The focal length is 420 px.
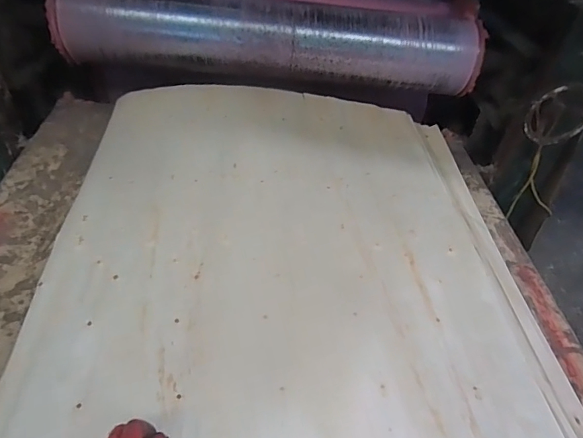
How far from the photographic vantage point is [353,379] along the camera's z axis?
2.010 feet

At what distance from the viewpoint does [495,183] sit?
124.4 cm

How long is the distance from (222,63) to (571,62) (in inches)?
34.39

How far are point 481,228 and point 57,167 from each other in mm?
973

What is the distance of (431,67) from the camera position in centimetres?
116.1

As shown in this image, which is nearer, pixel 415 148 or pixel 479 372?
pixel 479 372

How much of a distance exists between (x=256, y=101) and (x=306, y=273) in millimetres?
544

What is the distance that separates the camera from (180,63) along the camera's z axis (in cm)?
113.1

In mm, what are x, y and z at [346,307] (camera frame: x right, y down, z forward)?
(93, 147, 698)

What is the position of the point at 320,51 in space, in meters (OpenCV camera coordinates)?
(0.079, -0.444, 1.109)

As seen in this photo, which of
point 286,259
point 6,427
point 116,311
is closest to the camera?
point 6,427

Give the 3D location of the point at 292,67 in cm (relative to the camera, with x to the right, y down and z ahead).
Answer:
(0.5, -41.1, 113.7)

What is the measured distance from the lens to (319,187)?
3.001 feet

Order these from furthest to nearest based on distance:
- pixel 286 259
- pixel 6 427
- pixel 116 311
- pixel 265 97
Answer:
pixel 265 97 > pixel 286 259 > pixel 116 311 > pixel 6 427

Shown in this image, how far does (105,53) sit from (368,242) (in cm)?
83.2

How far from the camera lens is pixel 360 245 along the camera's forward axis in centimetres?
80.7

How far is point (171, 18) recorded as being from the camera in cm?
103.9

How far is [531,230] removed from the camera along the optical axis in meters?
1.348

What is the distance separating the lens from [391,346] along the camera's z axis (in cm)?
66.3

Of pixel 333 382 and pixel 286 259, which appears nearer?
pixel 333 382

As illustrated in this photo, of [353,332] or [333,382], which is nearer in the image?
[333,382]

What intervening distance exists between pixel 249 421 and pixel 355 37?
37.53 inches

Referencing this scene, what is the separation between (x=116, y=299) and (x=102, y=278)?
0.050 m
